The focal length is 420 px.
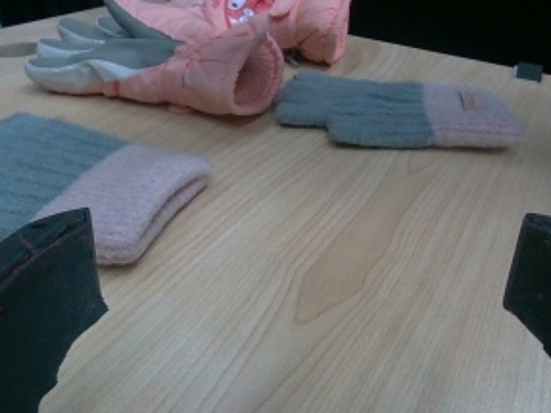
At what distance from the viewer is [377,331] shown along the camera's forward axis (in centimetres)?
15.6

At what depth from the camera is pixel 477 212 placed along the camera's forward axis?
0.22 m

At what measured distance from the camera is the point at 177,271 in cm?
17.5

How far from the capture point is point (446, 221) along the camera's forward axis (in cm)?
21.1

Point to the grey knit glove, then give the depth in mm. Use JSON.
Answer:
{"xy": [39, 187], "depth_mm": 203}

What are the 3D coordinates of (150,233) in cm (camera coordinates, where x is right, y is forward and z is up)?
(-5.6, 18.5, -1.2)

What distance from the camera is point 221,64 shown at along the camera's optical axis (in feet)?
0.86

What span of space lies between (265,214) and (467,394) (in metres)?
0.12

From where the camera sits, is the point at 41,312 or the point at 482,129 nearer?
the point at 41,312

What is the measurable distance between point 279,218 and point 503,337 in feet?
0.35

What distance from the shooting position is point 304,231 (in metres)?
0.20

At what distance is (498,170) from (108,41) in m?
0.29

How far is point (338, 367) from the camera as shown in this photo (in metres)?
0.14

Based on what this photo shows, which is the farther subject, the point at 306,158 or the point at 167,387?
the point at 306,158

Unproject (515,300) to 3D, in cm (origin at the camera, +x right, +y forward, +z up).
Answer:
(4.9, 8.7, -1.9)

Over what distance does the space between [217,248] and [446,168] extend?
5.88 inches

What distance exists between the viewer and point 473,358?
0.489 ft
